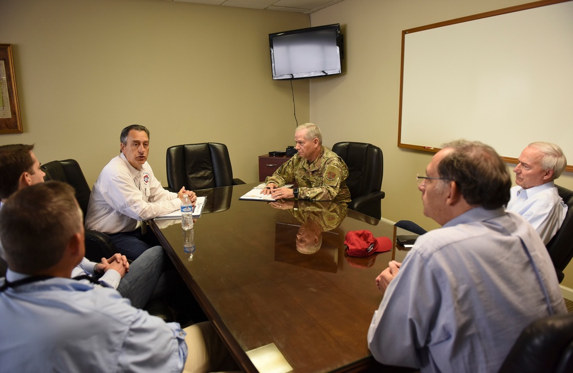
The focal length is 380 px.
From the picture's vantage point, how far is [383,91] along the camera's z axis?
4008 millimetres

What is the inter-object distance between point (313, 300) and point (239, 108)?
3.68 metres

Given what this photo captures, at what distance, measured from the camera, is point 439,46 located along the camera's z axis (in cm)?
335

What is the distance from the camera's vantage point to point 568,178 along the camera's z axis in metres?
2.64

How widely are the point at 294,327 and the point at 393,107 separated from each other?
319cm

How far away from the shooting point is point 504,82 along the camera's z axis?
2.92 meters

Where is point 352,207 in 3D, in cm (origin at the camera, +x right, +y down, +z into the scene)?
(49, 16, 283)

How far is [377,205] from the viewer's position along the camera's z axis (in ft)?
10.3

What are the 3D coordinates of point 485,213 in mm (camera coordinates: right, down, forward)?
(558, 76, 1072)

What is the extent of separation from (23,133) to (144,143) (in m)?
1.78

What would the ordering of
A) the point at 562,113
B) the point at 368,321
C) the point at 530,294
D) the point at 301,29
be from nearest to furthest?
the point at 530,294 < the point at 368,321 < the point at 562,113 < the point at 301,29

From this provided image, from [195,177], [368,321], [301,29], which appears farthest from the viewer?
[301,29]

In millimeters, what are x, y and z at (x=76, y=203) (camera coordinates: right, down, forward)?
(-568, 47, 1032)

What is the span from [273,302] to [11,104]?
3469mm

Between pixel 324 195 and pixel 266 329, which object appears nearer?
pixel 266 329

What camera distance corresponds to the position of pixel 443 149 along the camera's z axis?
3.81ft

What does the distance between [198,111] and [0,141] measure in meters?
1.91

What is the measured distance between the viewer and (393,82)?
3871mm

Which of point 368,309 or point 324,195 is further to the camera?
point 324,195

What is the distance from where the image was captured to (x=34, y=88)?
360 cm

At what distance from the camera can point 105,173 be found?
2482 mm

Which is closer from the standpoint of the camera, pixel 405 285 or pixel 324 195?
pixel 405 285

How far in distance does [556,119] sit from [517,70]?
18.5 inches
